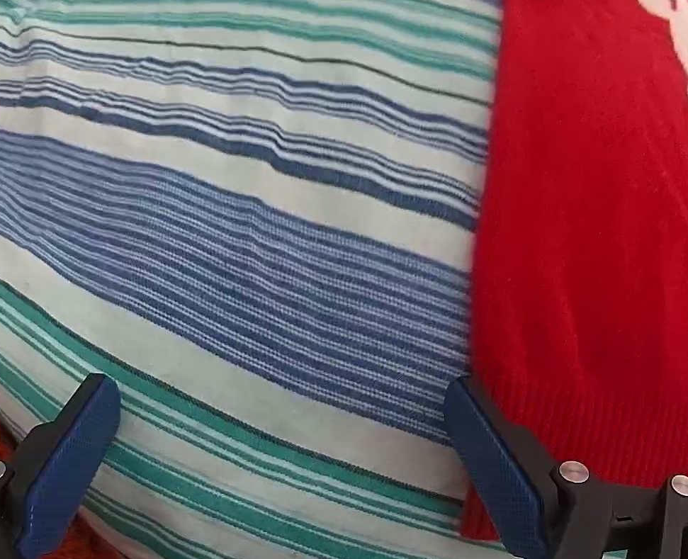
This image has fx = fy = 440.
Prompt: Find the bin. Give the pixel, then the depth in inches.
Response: Not in this picture.

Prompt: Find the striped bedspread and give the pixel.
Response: [157, 159]

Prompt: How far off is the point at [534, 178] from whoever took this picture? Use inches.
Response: Around 5.1 inches.

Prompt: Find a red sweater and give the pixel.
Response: [638, 230]

